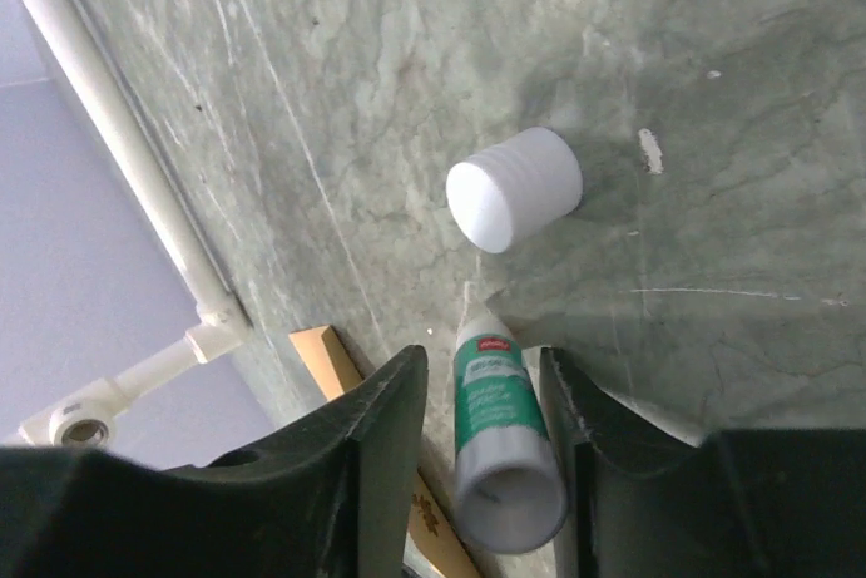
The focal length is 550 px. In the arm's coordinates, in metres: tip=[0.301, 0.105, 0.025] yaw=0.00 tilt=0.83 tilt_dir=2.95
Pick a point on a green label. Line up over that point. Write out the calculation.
Green label: at (494, 390)
Going straight down, the gripper lands at: (494, 350)
Gap right in the picture: about 0.019 m
Gap up in the picture: about 0.015 m, after correcting for the viewing angle (in raw pixels, the point is below the landing spot)
Picture right, in the arm's axes = (cos(yaw), sin(yaw)) = (cos(0.00), sin(0.00)) = (1.000, 0.000)
Picture up, in the arm's axes = (-sin(yaw), cos(yaw)) = (0.000, 1.000)
Move = gap right * picture right + gap up * picture up = 0.019 * (1.000, 0.000) + 0.015 * (0.000, 1.000) = (0.019, 0.015) m
Goal = tip + move = (0.301, 0.105) + (0.019, 0.015) = (0.320, 0.120) m
Distance to move = sqrt(0.019^2 + 0.015^2) = 0.024 m
Already lined up (within 0.02 m)? 0.024 >= 0.02, so no
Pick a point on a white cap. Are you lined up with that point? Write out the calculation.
White cap: at (513, 189)
Going straight down, the gripper lands at: (494, 350)
Gap right in the picture: about 0.013 m
Gap up in the picture: about 0.059 m
Picture right, in the arm's axes = (cos(yaw), sin(yaw)) = (cos(0.00), sin(0.00)) = (1.000, 0.000)
Picture up, in the arm's axes = (-sin(yaw), cos(yaw)) = (0.000, 1.000)
Move = gap right * picture right + gap up * picture up = 0.013 * (1.000, 0.000) + 0.059 * (0.000, 1.000) = (0.013, 0.059) m
Goal = tip + move = (0.301, 0.105) + (0.013, 0.059) = (0.314, 0.164) m
Distance to move = sqrt(0.013^2 + 0.059^2) = 0.060 m
Lined up (within 0.02 m)? 0.060 >= 0.02, so no
